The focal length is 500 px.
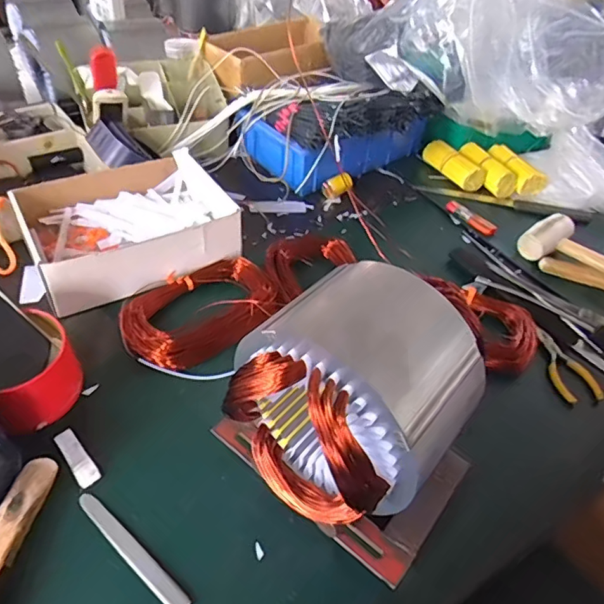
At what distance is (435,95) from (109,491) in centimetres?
75.5

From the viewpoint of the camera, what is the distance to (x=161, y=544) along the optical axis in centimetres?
41.2

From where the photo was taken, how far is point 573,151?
89.2cm

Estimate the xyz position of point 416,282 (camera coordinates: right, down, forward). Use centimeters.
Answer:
(8.1, -1.4, 35.7)

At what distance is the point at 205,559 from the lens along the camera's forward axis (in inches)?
15.95

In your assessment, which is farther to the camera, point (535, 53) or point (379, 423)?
point (535, 53)

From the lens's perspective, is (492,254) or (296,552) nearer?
(296,552)

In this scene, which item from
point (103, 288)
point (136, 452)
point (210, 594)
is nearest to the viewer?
point (210, 594)

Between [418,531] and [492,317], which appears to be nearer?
[418,531]

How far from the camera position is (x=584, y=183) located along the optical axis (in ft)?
2.759

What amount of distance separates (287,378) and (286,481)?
10.8 centimetres

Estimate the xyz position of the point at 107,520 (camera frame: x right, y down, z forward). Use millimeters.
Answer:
(-163, 183, 423)

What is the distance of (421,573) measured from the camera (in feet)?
1.335

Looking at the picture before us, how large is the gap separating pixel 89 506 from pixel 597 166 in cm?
90.7

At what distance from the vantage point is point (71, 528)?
16.34 inches

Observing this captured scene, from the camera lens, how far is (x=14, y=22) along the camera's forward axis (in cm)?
101.4

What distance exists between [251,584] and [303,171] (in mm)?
600

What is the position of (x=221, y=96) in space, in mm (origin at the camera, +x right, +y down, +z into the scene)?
(-141, -361, 883)

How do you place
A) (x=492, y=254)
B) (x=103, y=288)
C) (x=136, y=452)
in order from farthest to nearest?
(x=492, y=254) > (x=103, y=288) > (x=136, y=452)

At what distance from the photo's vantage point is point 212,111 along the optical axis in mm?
907

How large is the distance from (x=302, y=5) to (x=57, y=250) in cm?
106.7

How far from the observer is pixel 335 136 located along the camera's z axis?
0.790 metres

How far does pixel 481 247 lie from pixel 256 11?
3.228 feet
